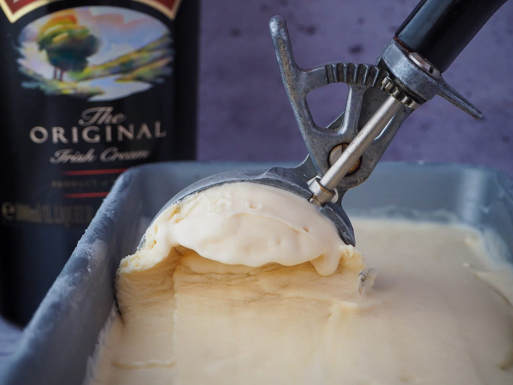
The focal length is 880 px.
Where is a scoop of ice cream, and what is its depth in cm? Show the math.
Position in the image: (246, 229)
Edges: (149, 227), (352, 248)
Span in the image = sqrt((352 - 149)**2 + (248 - 227)**2) = 204 px
Real span ~ 5.6 cm
Depth = focal length * real span / span in the image = 880 * 5.6 / 204 = 24.2 cm
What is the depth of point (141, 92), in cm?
31.6
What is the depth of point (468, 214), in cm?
32.2
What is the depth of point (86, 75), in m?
0.31
